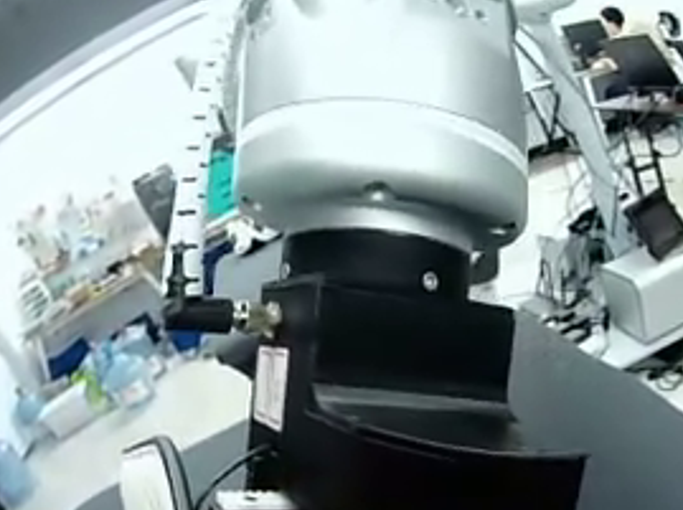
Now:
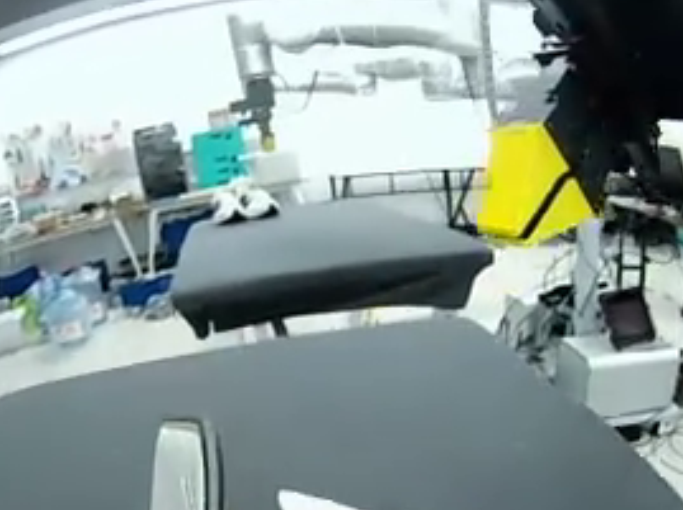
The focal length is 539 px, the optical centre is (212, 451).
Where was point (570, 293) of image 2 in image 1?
[596, 215]
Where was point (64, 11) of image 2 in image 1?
[24, 90]
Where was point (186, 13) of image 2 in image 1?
[136, 56]
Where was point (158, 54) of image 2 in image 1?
[129, 102]
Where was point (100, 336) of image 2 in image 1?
[163, 389]
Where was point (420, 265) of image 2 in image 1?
hidden
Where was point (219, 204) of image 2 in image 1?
[234, 234]
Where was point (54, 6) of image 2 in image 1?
[13, 88]
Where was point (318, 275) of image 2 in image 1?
hidden
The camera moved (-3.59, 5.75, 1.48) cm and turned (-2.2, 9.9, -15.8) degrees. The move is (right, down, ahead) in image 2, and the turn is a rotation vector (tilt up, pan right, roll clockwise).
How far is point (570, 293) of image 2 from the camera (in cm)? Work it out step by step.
Match in image 1: (596, 215)
Lens distortion: too large to triangulate
Depth: about 173.7 cm
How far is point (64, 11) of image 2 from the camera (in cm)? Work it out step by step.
Match in image 1: (24, 90)
Lens distortion: too large to triangulate
Depth: about 348.6 cm
